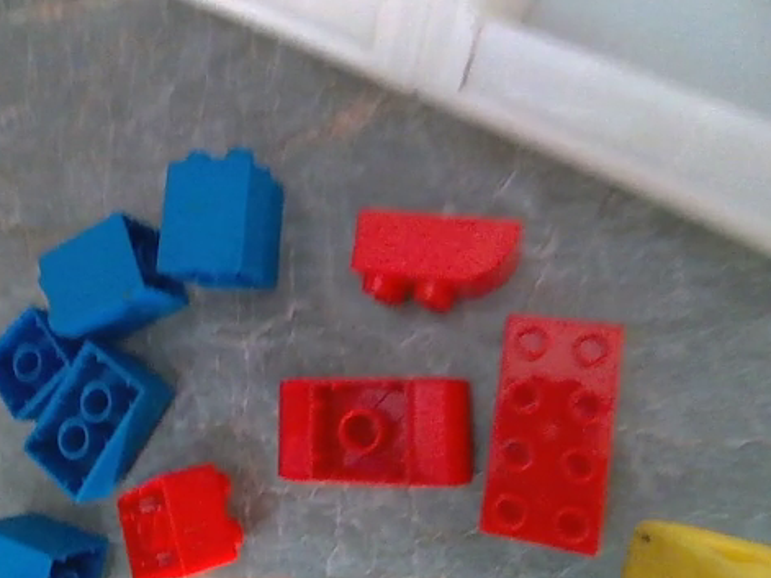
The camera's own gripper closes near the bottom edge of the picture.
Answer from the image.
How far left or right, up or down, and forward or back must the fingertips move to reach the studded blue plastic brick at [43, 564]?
3.4in to the left; 3.8in down; 3.4in forward
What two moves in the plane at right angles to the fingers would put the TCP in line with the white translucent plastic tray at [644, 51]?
4.3in to the right; 2.3in up
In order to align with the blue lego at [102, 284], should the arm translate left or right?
left
